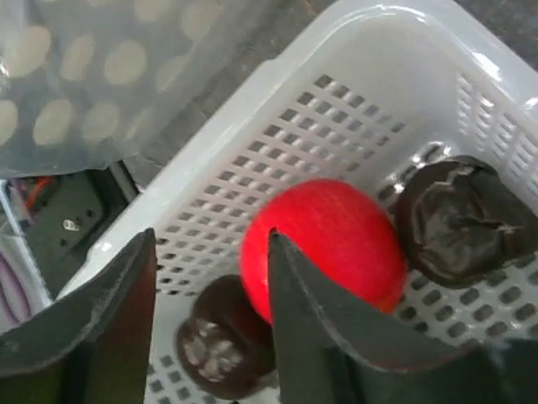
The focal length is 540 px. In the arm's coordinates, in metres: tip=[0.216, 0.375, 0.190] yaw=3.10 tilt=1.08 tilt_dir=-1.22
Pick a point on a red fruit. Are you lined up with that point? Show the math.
Red fruit: at (332, 221)
Going straight down, the gripper lands at: (350, 236)
Error right in the picture ~ -0.007 m
Error up in the picture ~ 0.007 m
Picture right, in the arm's axes = (cos(yaw), sin(yaw)) = (cos(3.10), sin(3.10)) = (-0.999, 0.042)
Picture up, in the arm's axes = (-sin(yaw), cos(yaw)) = (-0.042, -0.999)
Move = error right * picture right + error up * picture up = -0.007 * (-0.999, 0.042) + 0.007 * (-0.042, -0.999) = (0.007, -0.007) m
Target = tip + move = (0.216, 0.375) + (0.007, -0.007) = (0.223, 0.368) m
Length of the move = sqrt(0.007**2 + (-0.007)**2) = 0.010 m
Lined up (within 0.02 m)? 0.010 < 0.02, so yes
